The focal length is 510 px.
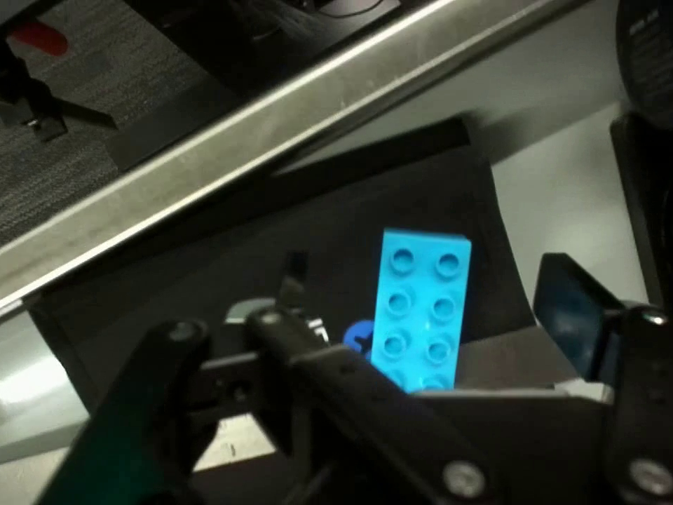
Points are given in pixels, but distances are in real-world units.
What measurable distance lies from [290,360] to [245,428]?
14.0 cm

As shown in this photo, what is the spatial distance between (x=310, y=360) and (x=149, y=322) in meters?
0.16

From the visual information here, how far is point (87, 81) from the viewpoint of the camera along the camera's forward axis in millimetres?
1126

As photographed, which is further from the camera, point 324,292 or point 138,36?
point 138,36

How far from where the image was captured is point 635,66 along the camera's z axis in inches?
7.72

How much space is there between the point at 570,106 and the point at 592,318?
133mm

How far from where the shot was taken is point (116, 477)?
74 millimetres

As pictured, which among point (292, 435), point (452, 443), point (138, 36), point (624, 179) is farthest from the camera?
point (138, 36)

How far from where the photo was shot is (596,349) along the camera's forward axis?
132 millimetres

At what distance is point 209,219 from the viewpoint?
0.755ft

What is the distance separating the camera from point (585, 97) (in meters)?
0.23

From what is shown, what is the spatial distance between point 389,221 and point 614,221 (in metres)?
0.10

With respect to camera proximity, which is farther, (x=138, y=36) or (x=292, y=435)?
(x=138, y=36)

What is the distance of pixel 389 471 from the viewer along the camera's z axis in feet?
0.24

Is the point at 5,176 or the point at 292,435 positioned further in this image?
the point at 5,176

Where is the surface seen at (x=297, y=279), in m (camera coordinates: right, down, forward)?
(-0.011, 0.007, 0.139)

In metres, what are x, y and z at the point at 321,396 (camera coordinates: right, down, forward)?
(-0.003, 0.024, 0.087)

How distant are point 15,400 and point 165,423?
209mm

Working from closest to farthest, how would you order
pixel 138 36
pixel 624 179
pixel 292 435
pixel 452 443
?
pixel 452 443, pixel 292 435, pixel 624 179, pixel 138 36

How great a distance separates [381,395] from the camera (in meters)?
0.09

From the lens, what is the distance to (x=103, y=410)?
0.09 metres

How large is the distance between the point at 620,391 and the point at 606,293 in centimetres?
5.2

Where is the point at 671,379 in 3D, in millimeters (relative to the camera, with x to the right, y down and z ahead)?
(60, 23, 93)
